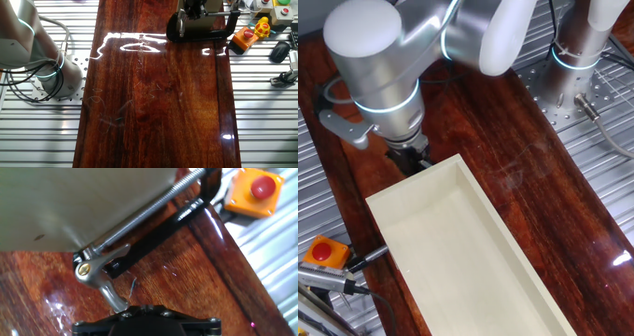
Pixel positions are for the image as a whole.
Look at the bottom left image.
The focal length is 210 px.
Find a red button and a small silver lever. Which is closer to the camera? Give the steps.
Red button: at (254, 189), depth ≈ 34.8 cm
Small silver lever: at (100, 280), depth ≈ 25.4 cm
Compare the depths: 25.4 < 34.8
Answer: small silver lever
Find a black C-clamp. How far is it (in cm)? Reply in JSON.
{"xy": [153, 231], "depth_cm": 38.8}
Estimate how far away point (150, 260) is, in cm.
42.9
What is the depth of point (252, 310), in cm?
42.0
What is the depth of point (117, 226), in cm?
30.6
